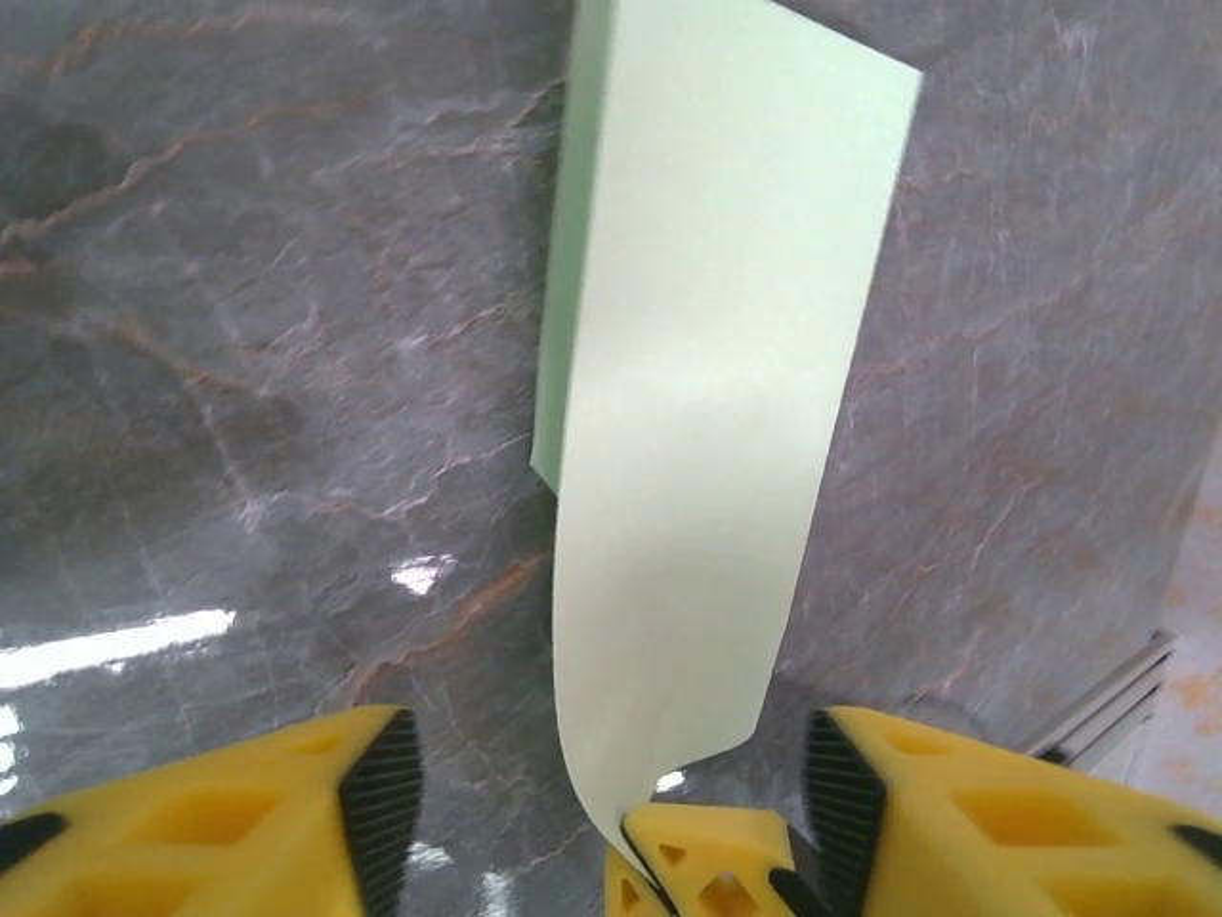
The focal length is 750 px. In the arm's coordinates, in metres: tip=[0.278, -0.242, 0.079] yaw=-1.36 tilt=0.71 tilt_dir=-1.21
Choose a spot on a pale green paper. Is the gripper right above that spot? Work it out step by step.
Pale green paper: pixel (745, 151)
Going straight down, the gripper lands at: (383, 553)
Offset right in the picture ≈ 0.093 m
Offset up in the picture ≈ 0.071 m
Picture right, in the arm's axes = (cos(yaw), sin(yaw)) = (cos(-1.36), sin(-1.36)) = (0.209, -0.978)
Picture up, in the arm's axes = (-sin(yaw), cos(yaw)) = (0.978, 0.209)
Move = offset right * picture right + offset up * picture up = 0.093 * (0.209, -0.978) + 0.071 * (0.978, 0.209) = (0.089, -0.076) m
New position = tip + move = (0.278, -0.242) + (0.089, -0.076) = (0.367, -0.318) m
Length of the move = sqrt(0.089^2 + (-0.076)^2) = 0.117 m
Lined up (within 0.02 m)? 0.117 >= 0.02, so no
